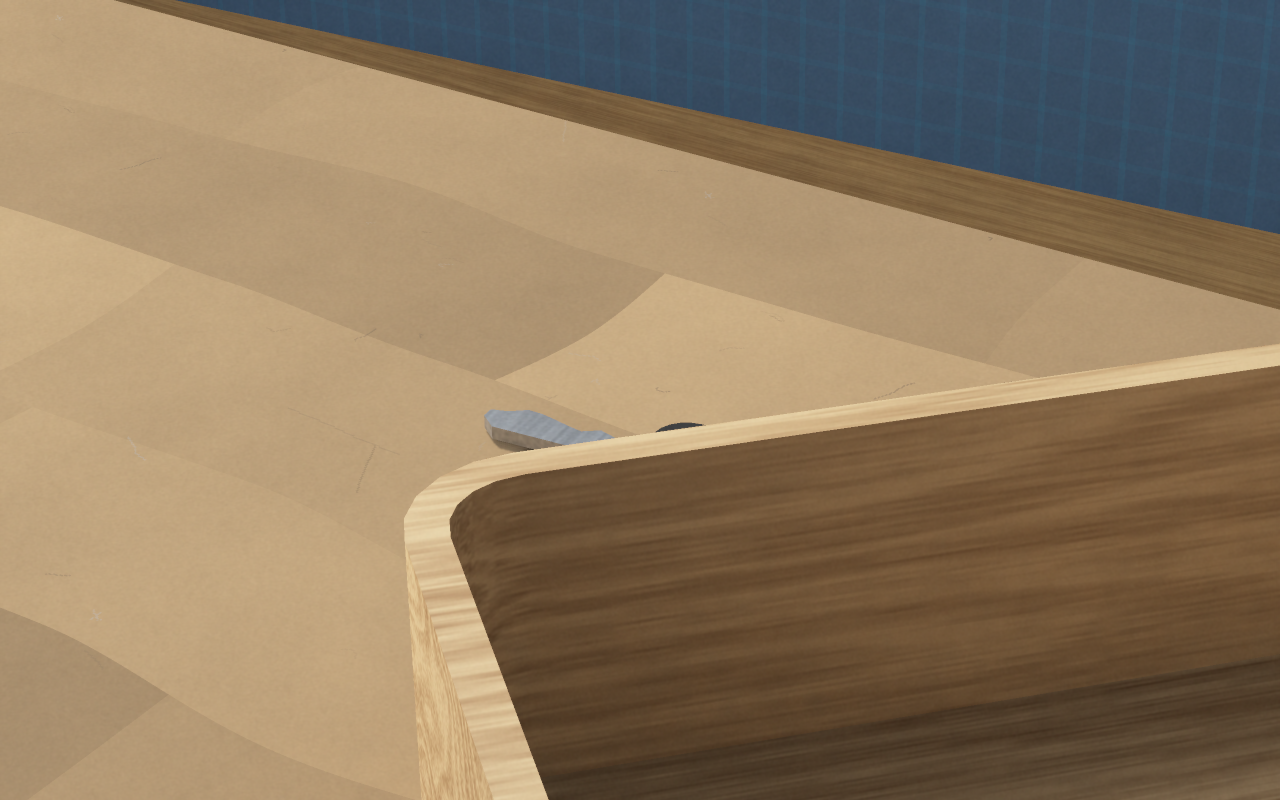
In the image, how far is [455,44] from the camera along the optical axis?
9.943 ft

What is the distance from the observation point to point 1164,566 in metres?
0.400

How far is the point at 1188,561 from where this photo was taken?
400 millimetres

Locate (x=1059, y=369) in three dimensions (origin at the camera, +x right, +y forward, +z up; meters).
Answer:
(0.073, 0.494, 0.005)

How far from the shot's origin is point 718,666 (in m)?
0.389

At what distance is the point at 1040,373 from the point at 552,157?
0.413 feet

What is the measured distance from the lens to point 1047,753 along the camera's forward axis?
393mm

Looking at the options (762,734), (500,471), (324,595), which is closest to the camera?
(500,471)

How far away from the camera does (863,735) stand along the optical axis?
0.397 meters

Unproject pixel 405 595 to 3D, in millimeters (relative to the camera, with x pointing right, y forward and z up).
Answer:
(-36, 435, -30)

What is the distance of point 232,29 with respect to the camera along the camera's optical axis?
312.1cm

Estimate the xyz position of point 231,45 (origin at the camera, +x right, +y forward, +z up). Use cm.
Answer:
(-9.0, 62.5, 7.8)

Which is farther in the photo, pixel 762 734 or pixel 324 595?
pixel 324 595

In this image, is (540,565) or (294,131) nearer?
(540,565)

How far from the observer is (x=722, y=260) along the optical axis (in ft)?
1.744

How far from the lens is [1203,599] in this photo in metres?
0.405

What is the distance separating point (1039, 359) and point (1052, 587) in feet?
0.349

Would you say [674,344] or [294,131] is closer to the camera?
[674,344]

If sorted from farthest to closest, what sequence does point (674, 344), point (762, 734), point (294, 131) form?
point (294, 131) → point (674, 344) → point (762, 734)

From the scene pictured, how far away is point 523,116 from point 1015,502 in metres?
0.227

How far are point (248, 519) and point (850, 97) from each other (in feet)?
7.871

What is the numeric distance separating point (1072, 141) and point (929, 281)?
2.234 metres
